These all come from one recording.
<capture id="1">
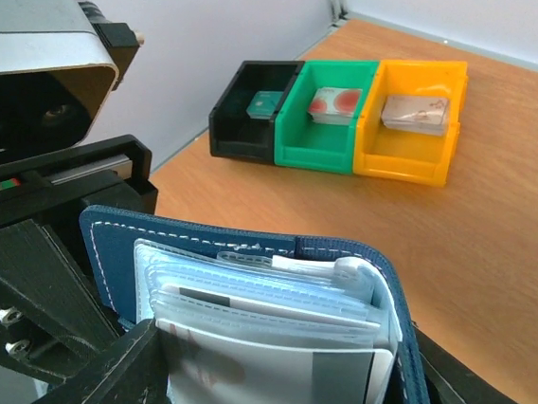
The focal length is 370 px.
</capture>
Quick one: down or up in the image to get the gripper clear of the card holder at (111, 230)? down
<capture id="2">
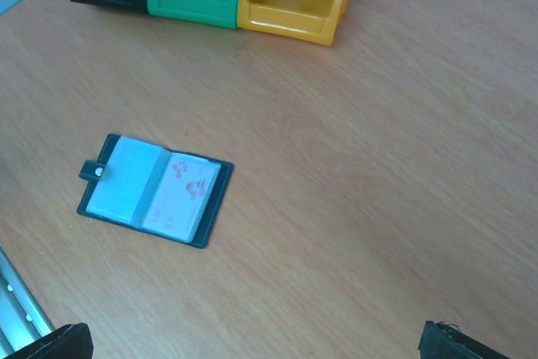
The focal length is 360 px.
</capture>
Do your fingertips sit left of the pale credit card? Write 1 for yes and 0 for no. 0
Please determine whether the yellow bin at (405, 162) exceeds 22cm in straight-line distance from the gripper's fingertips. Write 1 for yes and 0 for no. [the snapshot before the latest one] 1
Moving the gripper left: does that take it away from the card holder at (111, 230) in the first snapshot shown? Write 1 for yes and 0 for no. 0
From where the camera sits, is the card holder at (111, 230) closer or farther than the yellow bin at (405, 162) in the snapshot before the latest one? closer
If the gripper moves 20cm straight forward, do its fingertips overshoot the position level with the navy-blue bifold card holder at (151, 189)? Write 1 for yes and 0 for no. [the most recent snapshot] 0
